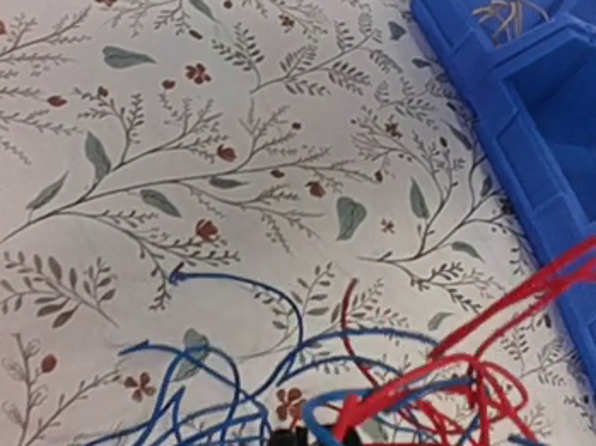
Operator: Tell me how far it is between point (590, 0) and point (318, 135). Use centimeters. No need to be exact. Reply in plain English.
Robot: The distance from point (590, 0) to point (318, 135) is 40 cm.
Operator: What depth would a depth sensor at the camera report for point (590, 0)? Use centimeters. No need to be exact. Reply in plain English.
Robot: Along the camera's viewing axis, point (590, 0) is 55 cm out.
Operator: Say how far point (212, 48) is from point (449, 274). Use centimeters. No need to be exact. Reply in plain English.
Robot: Taking depth into account, point (212, 48) and point (449, 274) are 21 cm apart.
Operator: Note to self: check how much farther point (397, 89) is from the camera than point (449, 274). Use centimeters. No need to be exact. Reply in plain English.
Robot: Compared with point (449, 274), point (397, 89) is farther from the lens by 8 cm.
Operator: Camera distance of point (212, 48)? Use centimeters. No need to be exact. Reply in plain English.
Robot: The distance between the lens and point (212, 48) is 36 cm.
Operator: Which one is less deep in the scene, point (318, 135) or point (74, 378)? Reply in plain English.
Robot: Of the two, point (318, 135) and point (74, 378), the one nearest the camera is point (74, 378).
